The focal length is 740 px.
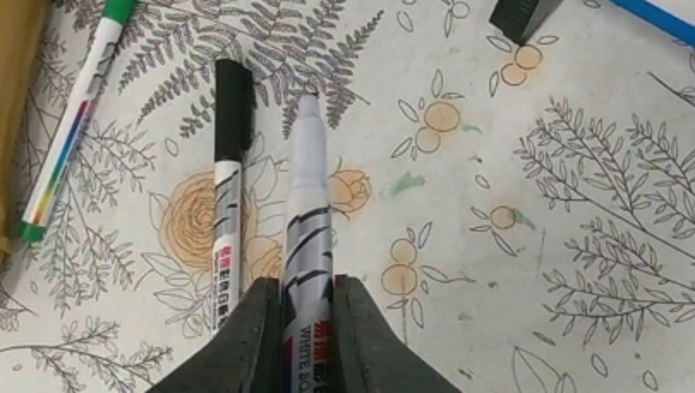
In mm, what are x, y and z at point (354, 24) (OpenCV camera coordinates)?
(2, -66, 289)

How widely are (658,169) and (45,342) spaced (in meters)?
0.24

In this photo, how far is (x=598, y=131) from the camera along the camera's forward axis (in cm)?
25.6

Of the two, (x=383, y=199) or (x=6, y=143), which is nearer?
(x=383, y=199)

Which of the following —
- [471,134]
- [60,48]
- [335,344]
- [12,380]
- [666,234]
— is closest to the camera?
[335,344]

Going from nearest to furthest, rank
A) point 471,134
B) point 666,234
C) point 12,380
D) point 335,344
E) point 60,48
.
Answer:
point 335,344 → point 666,234 → point 471,134 → point 12,380 → point 60,48

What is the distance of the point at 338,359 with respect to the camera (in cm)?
10.8

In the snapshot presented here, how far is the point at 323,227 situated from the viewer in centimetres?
14.9

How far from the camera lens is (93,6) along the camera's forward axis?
0.33 meters

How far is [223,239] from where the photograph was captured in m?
0.28

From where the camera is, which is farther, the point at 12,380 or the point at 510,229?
the point at 12,380

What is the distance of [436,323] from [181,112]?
0.440 feet

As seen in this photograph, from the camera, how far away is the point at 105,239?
0.30 metres

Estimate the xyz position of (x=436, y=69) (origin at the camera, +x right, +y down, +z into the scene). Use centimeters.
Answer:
(3.2, -4.7, 27.6)

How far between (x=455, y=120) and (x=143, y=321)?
0.14m

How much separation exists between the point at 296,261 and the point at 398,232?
12.9cm

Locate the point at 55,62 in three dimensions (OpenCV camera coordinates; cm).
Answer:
(-13.1, -6.0, 32.6)

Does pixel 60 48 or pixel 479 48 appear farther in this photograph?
pixel 60 48

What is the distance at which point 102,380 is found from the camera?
0.29m

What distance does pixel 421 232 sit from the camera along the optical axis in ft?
0.87

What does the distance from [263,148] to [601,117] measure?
0.12m

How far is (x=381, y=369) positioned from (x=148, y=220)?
217mm

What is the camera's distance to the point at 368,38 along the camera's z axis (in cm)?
28.6
